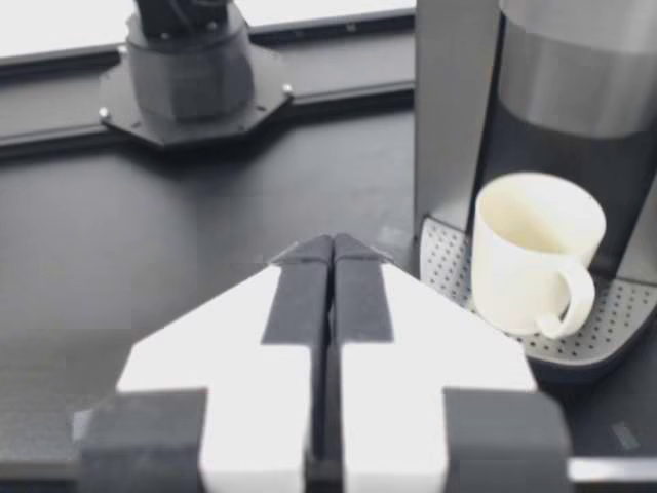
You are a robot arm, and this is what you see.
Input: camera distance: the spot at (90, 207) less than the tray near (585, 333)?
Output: No
